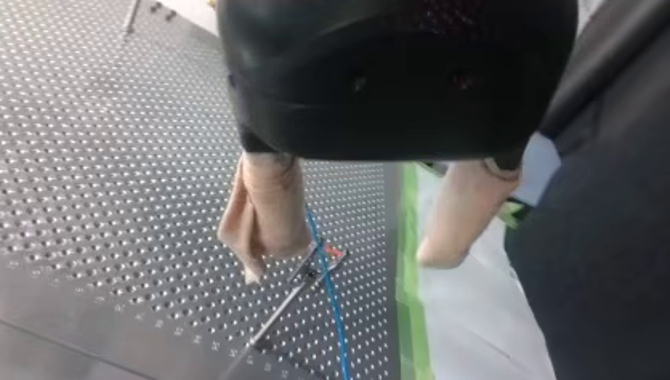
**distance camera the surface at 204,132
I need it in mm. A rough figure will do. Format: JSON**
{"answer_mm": 742}

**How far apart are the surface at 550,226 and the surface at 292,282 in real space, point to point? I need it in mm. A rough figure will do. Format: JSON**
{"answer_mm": 635}

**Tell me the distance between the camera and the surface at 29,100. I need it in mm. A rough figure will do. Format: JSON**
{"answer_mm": 599}

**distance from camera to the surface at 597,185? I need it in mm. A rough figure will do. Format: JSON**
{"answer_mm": 934}

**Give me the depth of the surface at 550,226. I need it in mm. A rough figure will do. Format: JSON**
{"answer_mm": 1004}

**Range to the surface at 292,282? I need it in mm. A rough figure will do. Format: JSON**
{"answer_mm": 616}

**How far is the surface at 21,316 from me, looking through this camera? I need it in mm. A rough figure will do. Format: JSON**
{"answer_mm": 418}

